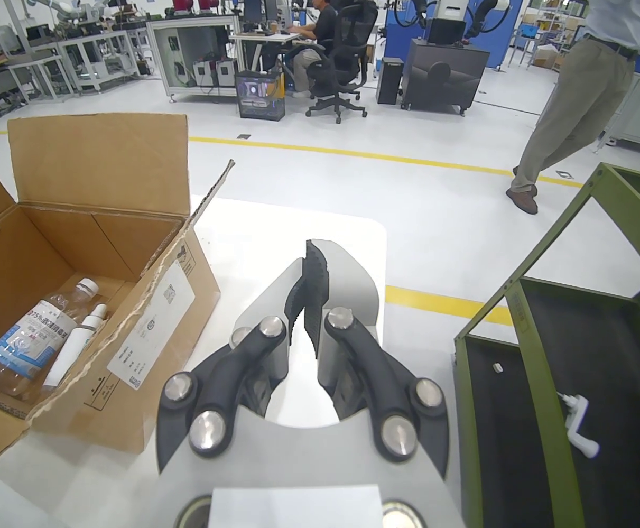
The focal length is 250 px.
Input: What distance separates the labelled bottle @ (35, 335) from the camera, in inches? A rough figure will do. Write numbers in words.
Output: Twelve inches
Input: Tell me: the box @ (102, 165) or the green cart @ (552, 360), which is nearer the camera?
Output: The box
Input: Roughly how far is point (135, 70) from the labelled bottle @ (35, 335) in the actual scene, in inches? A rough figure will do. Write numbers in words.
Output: Two hundred thirteen inches
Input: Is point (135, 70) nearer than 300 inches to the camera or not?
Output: Yes
